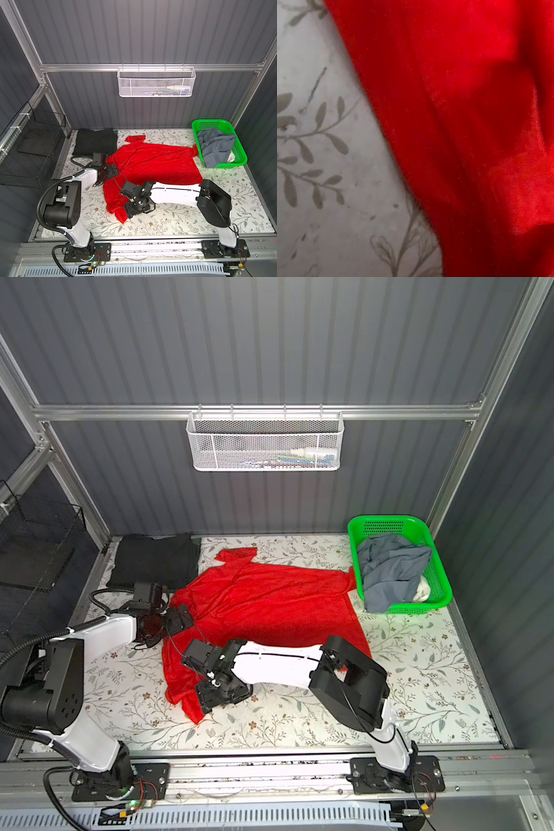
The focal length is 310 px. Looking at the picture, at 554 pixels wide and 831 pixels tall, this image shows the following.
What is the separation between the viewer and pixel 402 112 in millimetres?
106

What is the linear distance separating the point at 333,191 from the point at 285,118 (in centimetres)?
2.8

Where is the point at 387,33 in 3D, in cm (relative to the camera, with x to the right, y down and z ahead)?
(-1.0, -3.2, 10.0)

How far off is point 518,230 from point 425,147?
38 mm

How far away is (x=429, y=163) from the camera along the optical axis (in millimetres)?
110

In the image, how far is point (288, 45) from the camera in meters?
0.10

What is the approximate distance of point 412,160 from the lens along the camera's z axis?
111 millimetres

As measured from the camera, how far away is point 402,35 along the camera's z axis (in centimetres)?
9.9

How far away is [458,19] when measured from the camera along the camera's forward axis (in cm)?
10.8

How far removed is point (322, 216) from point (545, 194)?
0.240 ft

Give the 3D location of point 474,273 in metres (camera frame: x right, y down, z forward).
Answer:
(0.020, 0.045, 0.118)

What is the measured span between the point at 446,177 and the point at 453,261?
0.03 meters

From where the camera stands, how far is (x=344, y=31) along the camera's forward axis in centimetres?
10.1

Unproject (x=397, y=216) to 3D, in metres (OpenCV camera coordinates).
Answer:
(-0.007, 0.026, 0.116)

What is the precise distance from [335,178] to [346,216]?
13 millimetres

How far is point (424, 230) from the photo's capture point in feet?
0.40

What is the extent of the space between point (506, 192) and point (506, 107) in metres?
0.03

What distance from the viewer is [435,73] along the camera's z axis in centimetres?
10.3
